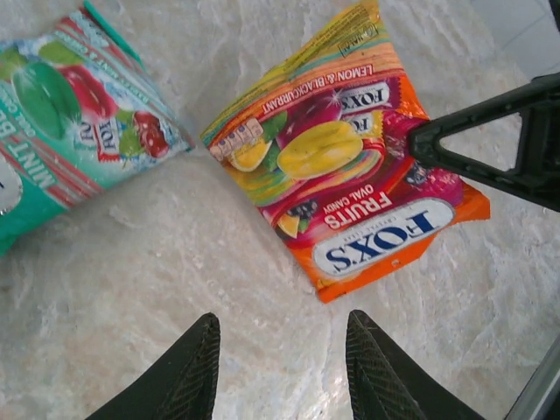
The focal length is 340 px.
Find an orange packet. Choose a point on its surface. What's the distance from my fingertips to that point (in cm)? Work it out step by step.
Where the fingertips would meet: pixel (283, 329), depth: about 9.6 cm
Orange packet: pixel (311, 143), depth: about 20.1 cm
Ahead = object depth - fingertip depth = 20.1 - 9.6 = 10.5 cm
Right of the fingertips: about 1.8 cm
Down from the fingertips: about -7.3 cm
Straight-line distance = sqrt(ahead^2 + right^2 + down^2) = sqrt(10.5^2 + 1.8^2 + (-7.3)^2) = 12.9 cm
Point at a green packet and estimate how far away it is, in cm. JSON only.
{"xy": [88, 122], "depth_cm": 22.4}
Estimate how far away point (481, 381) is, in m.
0.297
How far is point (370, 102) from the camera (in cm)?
18.7
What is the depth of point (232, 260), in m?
0.260
